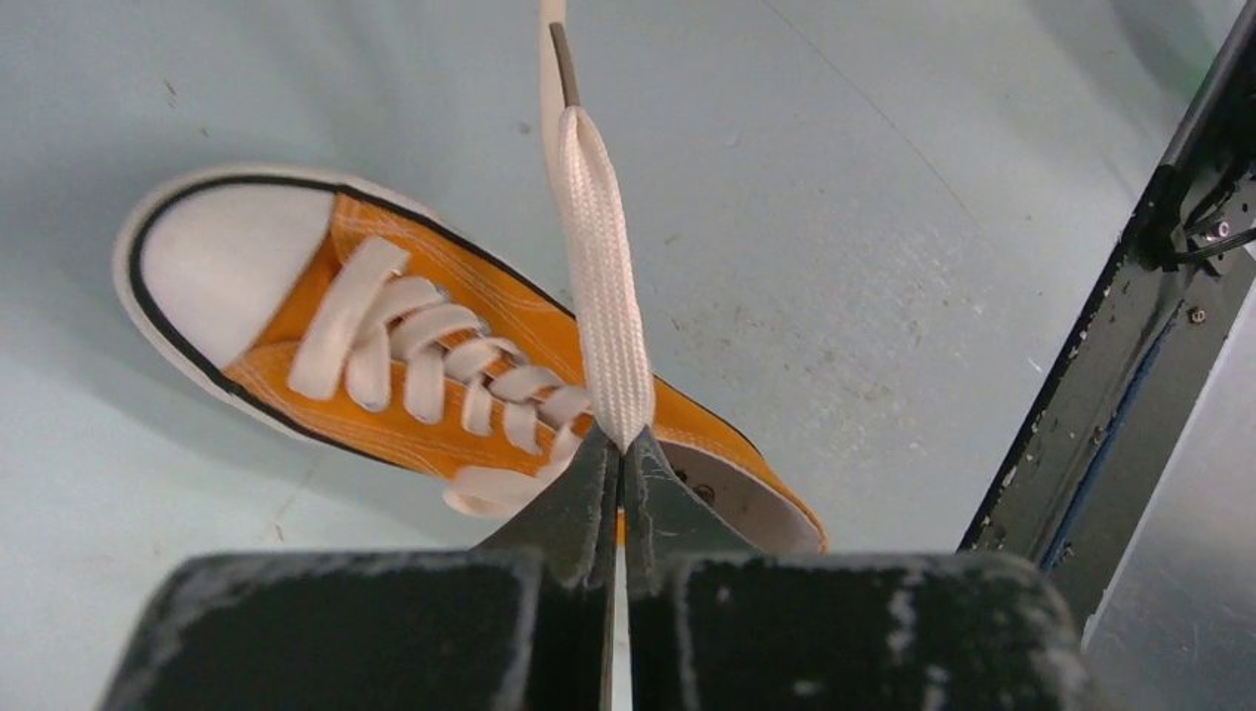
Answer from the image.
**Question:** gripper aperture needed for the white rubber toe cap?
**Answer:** 3.8 centimetres

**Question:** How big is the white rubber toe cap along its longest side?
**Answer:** 5.4 centimetres

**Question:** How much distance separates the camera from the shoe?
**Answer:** 18.4 centimetres

